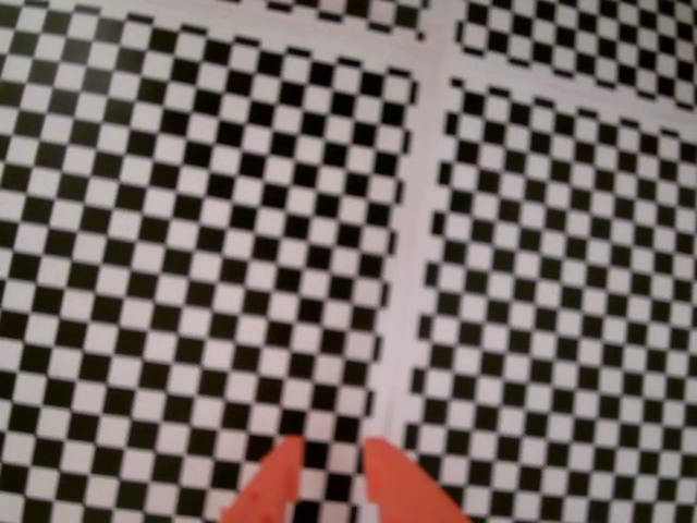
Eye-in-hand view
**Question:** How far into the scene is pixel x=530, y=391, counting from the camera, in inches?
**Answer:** 3.9 in

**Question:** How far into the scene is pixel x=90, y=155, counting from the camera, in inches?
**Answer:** 3.5 in

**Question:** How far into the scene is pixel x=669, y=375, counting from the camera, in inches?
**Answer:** 4.1 in

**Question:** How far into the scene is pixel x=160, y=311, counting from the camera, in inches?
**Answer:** 3.5 in

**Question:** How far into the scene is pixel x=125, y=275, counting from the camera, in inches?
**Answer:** 3.5 in

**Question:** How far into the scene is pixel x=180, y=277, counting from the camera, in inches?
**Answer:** 3.6 in

